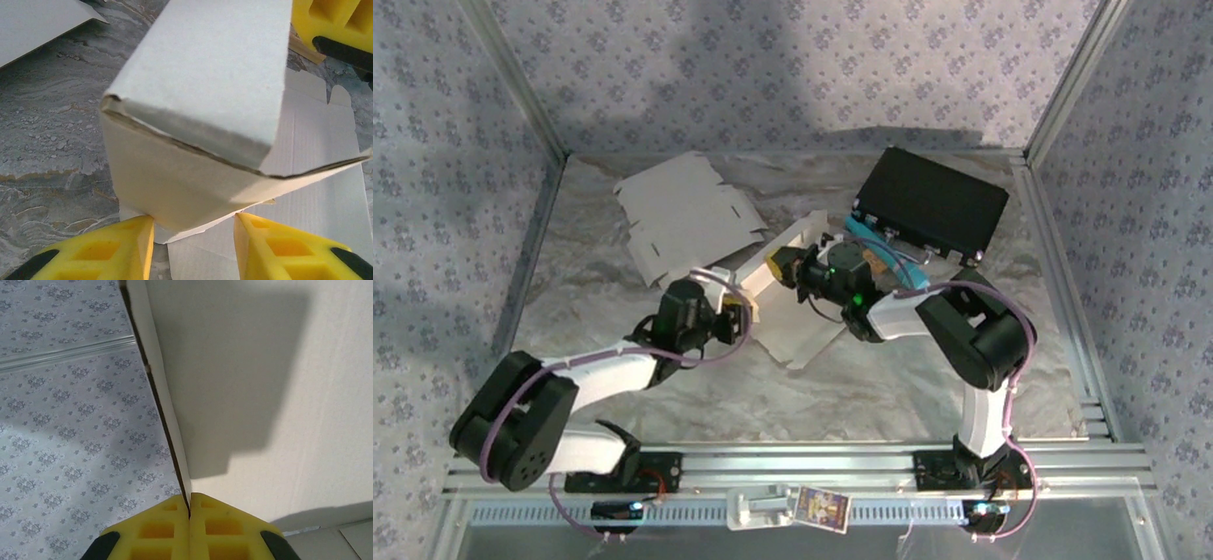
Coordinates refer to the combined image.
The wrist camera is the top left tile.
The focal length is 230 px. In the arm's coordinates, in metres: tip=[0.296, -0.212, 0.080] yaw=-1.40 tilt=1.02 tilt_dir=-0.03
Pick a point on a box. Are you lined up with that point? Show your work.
Box: pixel (198, 116)
Going straight down, the gripper lands at: (192, 226)
Gap right in the picture ~ -0.018 m (measured parallel to the ground, though from here the point appears right of the landing spot)
Gap up in the picture ~ 0.008 m
Picture right, in the arm's axes = (cos(yaw), sin(yaw)) = (cos(-1.40), sin(-1.40)) = (0.170, -0.985)
Picture up, in the arm's axes = (-sin(yaw), cos(yaw)) = (0.985, 0.170)
Move = gap right * picture right + gap up * picture up = -0.018 * (0.170, -0.985) + 0.008 * (0.985, 0.170) = (0.005, 0.019) m
Goal = tip + move = (0.296, -0.212) + (0.005, 0.019) = (0.301, -0.193) m
Distance to move = sqrt(0.005**2 + 0.019**2) = 0.01965 m
Lined up (within 0.02 m)? 0.01965 < 0.02, so yes
